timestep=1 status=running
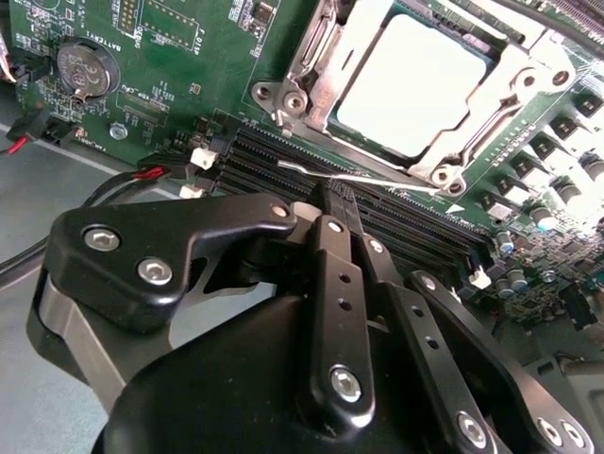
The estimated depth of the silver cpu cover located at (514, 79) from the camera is 13 centimeters.
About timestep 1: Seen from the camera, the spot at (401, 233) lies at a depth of 19 centimeters.
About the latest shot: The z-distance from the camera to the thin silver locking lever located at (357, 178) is 17 centimeters.
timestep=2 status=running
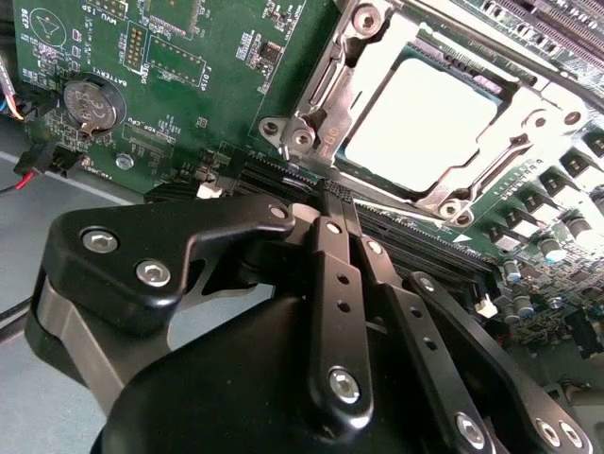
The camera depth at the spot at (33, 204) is 16 centimeters.
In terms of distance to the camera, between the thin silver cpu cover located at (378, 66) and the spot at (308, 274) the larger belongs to the thin silver cpu cover located at (378, 66).
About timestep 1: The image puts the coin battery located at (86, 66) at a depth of 14 centimeters.
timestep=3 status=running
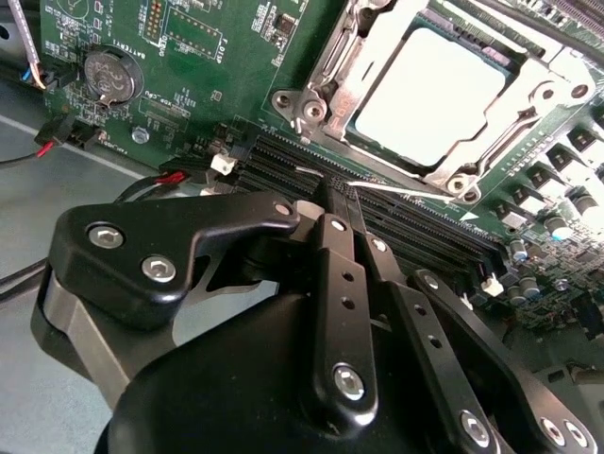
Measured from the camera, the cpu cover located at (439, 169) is 15 centimeters away.
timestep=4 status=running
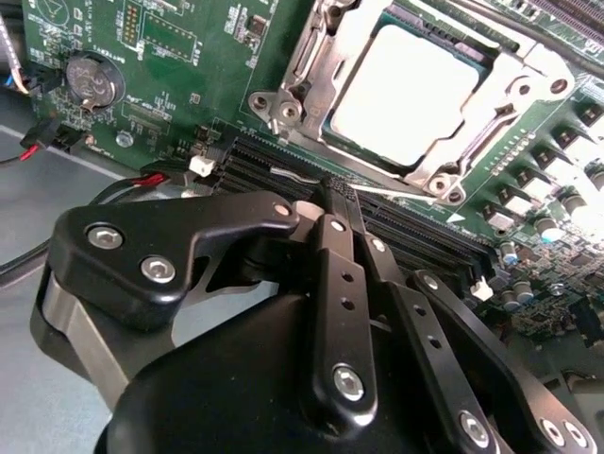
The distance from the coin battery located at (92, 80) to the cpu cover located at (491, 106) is 15 centimeters.
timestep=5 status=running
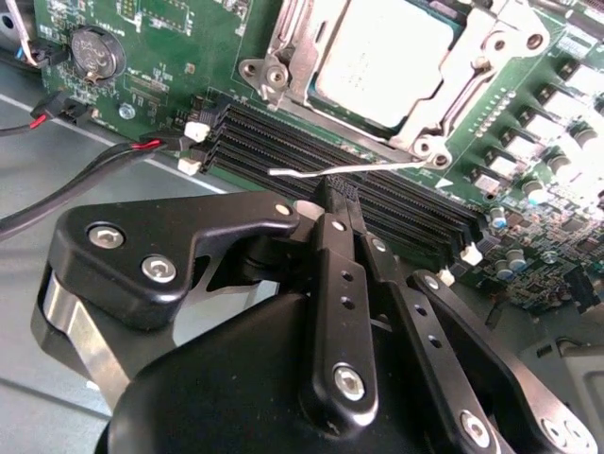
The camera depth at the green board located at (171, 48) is 16 centimeters.
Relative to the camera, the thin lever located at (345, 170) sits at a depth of 18 centimeters.
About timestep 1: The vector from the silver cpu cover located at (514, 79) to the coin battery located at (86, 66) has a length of 16 centimeters.
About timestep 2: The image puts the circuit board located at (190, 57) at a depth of 13 centimeters.
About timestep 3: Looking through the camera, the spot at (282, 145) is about 16 centimeters away.
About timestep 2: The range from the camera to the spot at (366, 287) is 11 centimeters.
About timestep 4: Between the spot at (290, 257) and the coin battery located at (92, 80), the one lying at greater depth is the coin battery located at (92, 80).
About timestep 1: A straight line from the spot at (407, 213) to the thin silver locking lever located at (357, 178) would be 3 centimeters long.
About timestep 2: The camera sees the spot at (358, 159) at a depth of 14 centimeters.
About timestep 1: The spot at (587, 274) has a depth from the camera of 20 centimeters.
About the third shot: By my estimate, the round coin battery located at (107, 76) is 15 centimeters from the camera.
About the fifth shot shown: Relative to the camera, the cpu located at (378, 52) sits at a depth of 14 centimeters.
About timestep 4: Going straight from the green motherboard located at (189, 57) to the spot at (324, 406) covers 13 centimeters.
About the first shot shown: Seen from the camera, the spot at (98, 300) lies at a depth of 7 centimeters.
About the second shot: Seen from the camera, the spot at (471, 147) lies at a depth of 14 centimeters.
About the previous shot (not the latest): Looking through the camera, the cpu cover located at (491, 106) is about 13 centimeters away.
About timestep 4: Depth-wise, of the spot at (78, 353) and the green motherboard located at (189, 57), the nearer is the spot at (78, 353).
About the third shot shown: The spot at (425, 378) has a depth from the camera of 7 centimeters.
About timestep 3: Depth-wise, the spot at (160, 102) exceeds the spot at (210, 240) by 7 centimeters.
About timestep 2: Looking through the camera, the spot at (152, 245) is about 8 centimeters away.
